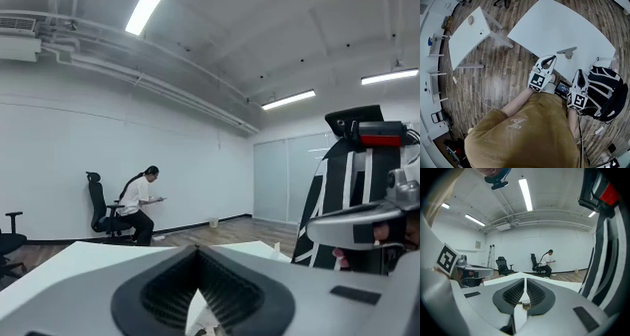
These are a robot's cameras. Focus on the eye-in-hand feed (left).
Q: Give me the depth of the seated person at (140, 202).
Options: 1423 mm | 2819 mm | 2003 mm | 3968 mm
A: 2003 mm
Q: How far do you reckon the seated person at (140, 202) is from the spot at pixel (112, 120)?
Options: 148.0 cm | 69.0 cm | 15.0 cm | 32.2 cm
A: 148.0 cm
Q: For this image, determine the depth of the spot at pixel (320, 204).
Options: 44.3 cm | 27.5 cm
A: 27.5 cm
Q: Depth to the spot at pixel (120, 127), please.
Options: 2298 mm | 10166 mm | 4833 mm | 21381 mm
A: 2298 mm
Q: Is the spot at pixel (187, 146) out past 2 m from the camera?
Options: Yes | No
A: Yes
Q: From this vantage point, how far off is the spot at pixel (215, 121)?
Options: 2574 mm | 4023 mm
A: 4023 mm
